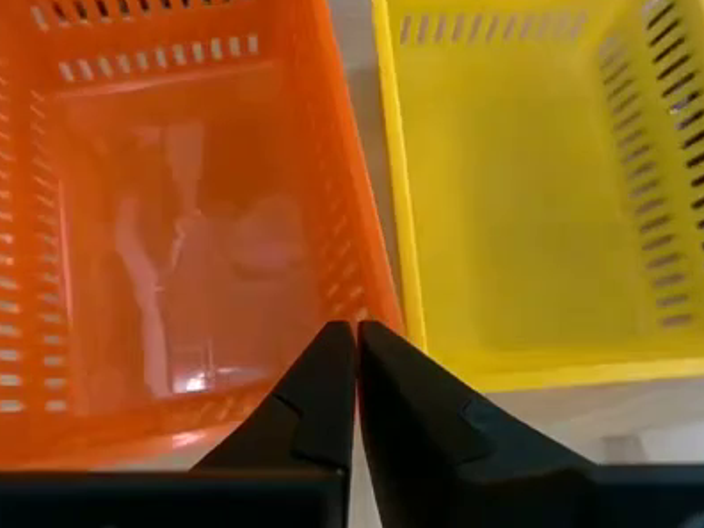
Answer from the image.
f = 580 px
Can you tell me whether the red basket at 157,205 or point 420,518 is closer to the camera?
point 420,518

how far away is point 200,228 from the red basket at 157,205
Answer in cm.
1.9 cm

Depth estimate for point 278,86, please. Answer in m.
0.231 m

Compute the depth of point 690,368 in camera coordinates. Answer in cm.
15.7 cm

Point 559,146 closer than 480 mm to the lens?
yes

